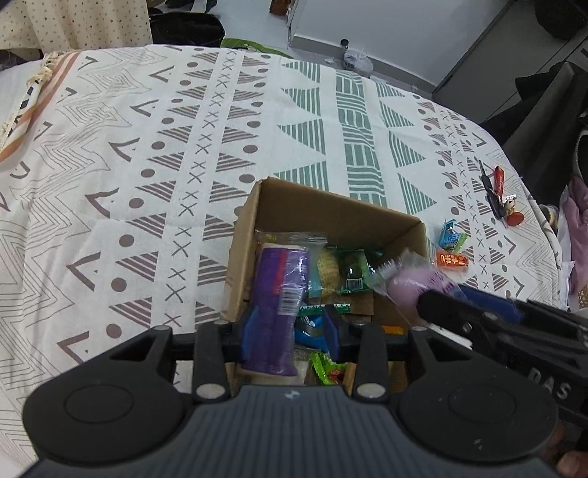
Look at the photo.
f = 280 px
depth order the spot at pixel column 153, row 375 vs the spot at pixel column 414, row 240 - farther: the spot at pixel column 414, row 240
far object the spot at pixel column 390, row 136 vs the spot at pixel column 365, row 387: the spot at pixel column 390, row 136
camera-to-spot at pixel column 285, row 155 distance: 34.5cm
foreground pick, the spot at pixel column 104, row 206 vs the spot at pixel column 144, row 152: the spot at pixel column 104, row 206
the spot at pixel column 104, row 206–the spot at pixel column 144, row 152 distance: 8.9cm
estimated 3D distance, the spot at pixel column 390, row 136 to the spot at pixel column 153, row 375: 45.4cm
